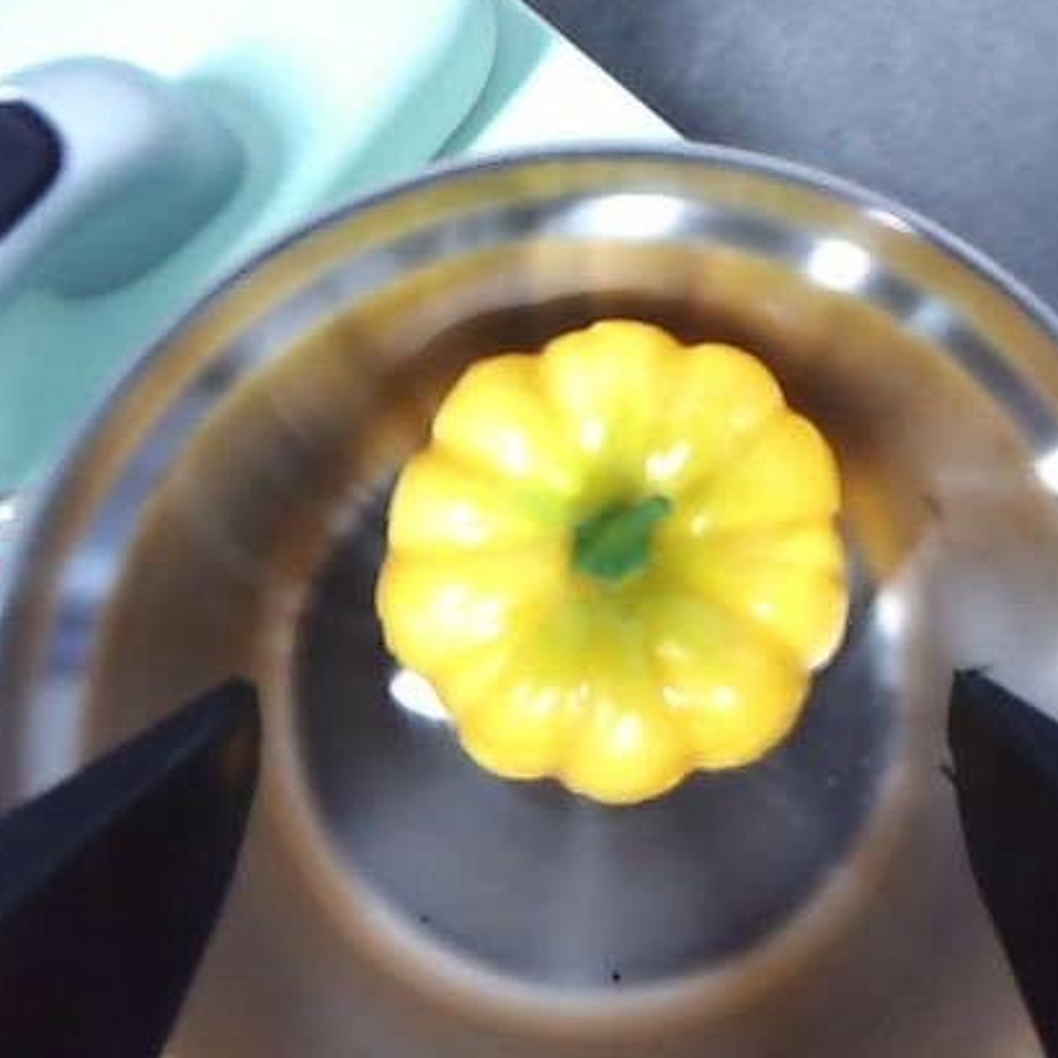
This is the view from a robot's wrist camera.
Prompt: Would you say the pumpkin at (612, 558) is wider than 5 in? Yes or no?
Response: No.

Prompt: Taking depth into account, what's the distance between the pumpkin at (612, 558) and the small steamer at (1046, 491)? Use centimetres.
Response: 6.1 cm.

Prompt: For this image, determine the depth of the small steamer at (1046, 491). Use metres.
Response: 0.151 m.

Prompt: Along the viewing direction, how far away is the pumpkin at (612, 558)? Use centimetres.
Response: 17.4 cm.

